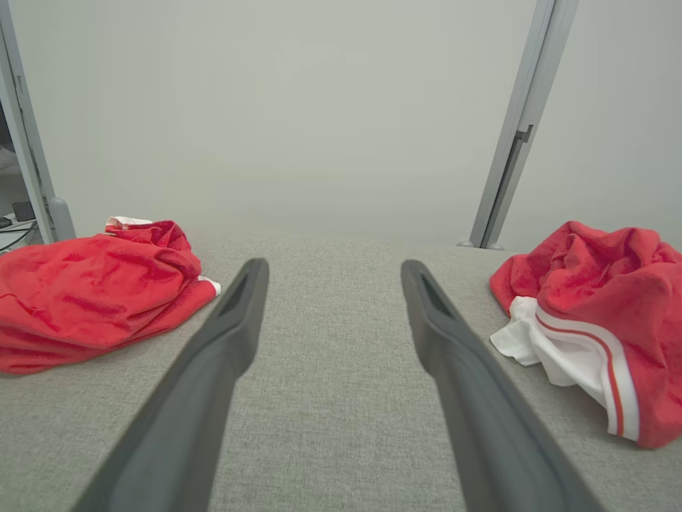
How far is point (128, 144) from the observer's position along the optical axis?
0.74 meters

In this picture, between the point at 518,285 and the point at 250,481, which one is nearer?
the point at 250,481

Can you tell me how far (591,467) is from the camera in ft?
0.70

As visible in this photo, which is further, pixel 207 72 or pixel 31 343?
pixel 207 72

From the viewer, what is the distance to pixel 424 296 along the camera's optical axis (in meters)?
0.09

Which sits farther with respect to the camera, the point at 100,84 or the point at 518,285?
the point at 100,84

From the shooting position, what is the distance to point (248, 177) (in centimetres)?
75.5

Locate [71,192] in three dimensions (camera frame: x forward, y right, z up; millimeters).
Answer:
(808, -633, 149)

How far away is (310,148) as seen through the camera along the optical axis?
713mm

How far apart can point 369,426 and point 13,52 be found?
0.95 meters

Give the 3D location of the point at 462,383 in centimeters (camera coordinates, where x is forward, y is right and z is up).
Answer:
(6.7, 2.3, -2.4)

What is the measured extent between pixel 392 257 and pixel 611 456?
26.6cm

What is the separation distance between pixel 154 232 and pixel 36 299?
0.359ft

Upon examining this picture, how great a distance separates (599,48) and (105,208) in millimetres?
1078

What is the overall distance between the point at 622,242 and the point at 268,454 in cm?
27.9

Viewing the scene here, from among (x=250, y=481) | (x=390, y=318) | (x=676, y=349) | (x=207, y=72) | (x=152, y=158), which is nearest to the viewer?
(x=250, y=481)

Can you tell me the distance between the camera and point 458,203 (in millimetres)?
748

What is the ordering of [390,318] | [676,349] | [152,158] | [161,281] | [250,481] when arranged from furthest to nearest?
[152,158]
[390,318]
[161,281]
[676,349]
[250,481]

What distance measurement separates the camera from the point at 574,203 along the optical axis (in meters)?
0.73

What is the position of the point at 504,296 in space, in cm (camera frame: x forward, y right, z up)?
(34.4, 16.1, -4.1)

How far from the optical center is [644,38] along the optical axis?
1.888 ft

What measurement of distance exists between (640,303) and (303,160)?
620mm

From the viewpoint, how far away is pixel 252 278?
0.301 ft
